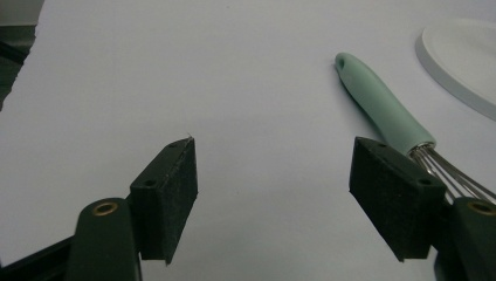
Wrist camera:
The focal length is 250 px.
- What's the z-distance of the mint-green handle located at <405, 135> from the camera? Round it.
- Looks like 16 cm.
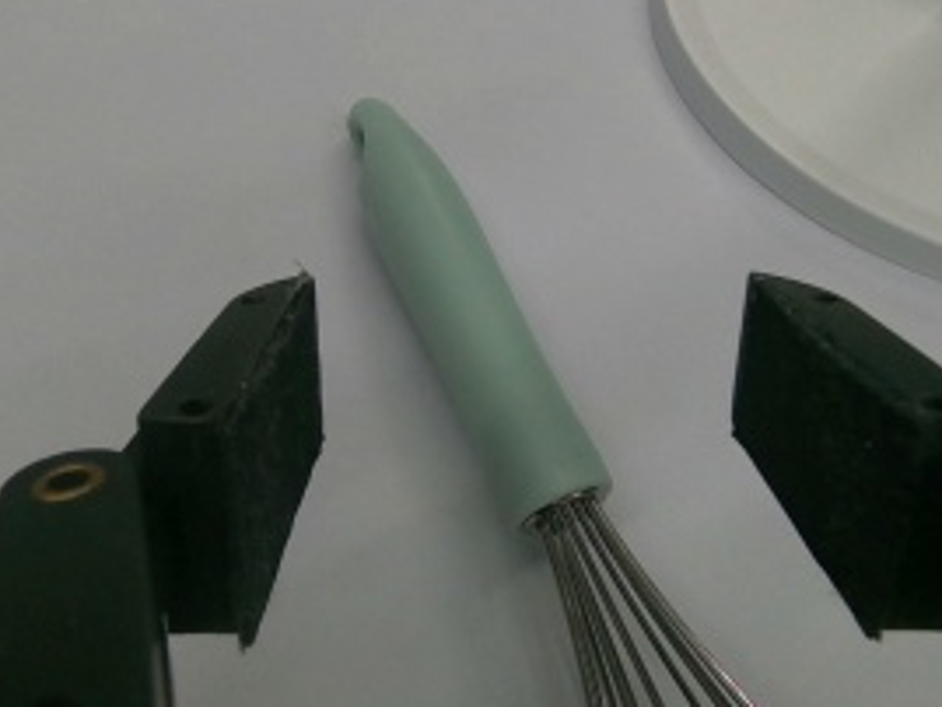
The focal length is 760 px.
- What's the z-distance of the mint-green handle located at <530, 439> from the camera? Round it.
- Looks like 15 cm.
